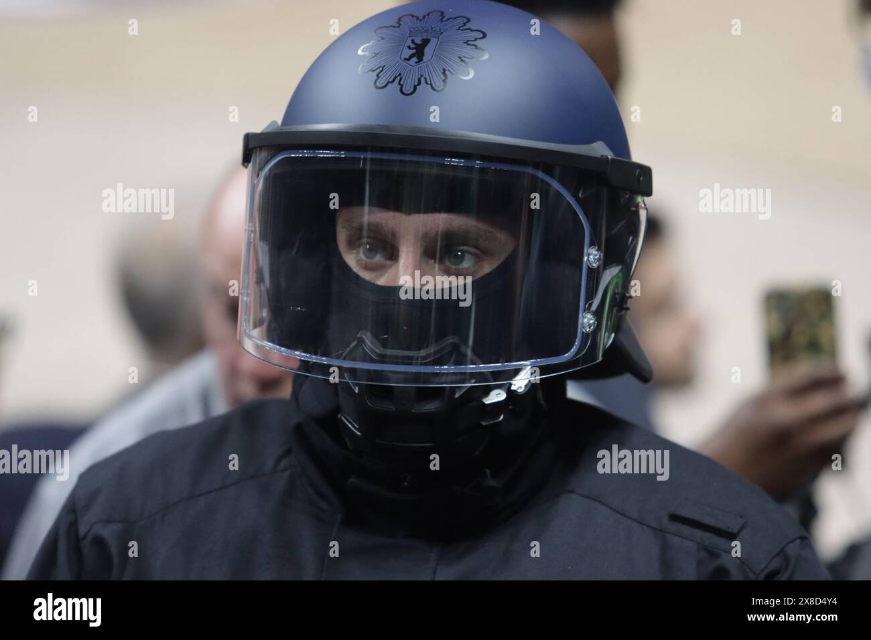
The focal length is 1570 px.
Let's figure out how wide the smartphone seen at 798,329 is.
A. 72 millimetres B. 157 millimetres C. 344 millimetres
A

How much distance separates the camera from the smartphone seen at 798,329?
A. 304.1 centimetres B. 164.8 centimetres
B

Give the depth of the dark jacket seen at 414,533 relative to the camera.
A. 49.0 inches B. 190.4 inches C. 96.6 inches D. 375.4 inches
A

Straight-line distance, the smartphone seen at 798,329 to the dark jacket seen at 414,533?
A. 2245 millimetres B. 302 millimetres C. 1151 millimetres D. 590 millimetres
D

